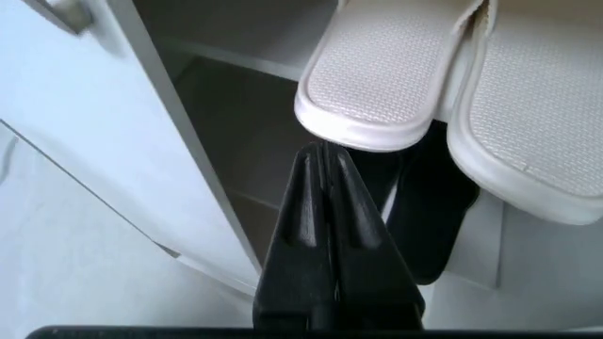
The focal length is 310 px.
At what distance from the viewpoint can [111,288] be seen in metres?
0.81

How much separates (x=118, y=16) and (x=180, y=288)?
29.96 inches

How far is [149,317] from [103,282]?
183 mm

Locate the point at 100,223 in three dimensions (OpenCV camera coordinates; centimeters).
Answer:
(-61.1, 17.0, 94.0)

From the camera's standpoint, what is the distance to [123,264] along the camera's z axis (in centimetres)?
85.2

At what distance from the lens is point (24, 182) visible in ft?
3.56

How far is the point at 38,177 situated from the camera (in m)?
1.09

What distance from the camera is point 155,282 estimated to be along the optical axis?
2.654ft

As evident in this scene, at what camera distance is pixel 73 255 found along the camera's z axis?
2.895 ft

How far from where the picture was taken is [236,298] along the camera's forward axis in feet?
2.50

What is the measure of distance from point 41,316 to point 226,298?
482 mm

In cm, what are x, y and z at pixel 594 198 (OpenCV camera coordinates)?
(17.7, 1.8, 18.1)

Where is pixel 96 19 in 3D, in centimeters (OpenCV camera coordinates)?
(-11.8, -8.7, 17.8)

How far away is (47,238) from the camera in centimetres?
92.5

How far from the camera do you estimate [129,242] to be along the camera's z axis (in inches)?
35.10
